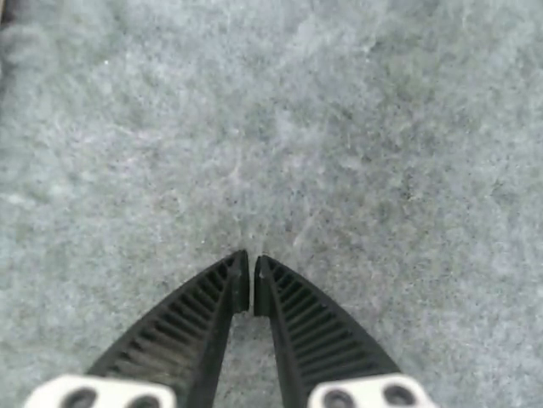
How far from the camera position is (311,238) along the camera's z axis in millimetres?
131

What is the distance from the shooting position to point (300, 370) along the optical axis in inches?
3.25

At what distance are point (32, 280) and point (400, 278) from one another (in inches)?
4.72

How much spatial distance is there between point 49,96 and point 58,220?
0.038 m

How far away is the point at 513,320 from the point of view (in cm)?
14.4

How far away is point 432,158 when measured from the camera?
13.7cm

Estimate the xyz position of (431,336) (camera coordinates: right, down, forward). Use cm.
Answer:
(5.7, 4.7, 13.9)

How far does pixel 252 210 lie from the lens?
5.03 inches

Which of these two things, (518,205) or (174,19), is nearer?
(174,19)

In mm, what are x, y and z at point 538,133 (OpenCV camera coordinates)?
(97, -26, 142)

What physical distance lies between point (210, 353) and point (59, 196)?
0.069 metres

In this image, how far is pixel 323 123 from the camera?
0.428 feet

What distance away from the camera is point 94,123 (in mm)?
120

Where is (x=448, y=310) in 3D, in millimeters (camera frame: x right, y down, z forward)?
(63, 38, 140)

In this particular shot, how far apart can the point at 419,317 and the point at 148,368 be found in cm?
9.7

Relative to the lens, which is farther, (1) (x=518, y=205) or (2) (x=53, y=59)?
(1) (x=518, y=205)

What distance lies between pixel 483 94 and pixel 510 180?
0.032 meters

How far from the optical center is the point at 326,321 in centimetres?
9.7

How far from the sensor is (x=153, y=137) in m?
0.122

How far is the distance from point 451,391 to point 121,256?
0.125 meters

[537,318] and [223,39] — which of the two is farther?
[537,318]
